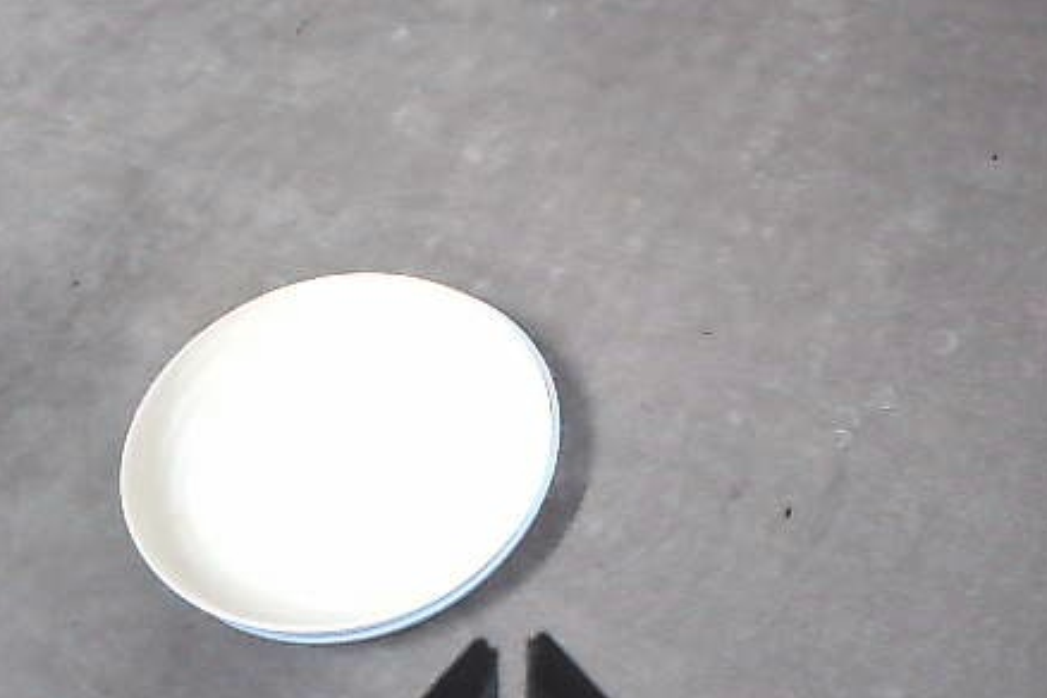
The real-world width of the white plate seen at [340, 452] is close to 20.3 cm.
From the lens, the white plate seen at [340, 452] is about 52.1 cm away.
